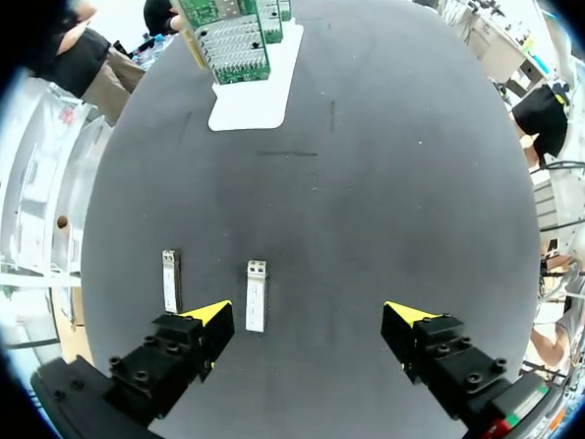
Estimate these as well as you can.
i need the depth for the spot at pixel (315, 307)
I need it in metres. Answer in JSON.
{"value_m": 0.151}
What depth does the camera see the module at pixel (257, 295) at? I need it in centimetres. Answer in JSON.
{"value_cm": 15.1}
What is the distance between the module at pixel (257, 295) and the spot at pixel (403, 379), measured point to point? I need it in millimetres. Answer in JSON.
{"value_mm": 157}
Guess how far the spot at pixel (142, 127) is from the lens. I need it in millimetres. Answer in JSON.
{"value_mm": 212}
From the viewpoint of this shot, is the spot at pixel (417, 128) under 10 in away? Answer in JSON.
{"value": true}
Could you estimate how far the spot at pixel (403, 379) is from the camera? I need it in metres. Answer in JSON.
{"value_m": 0.127}
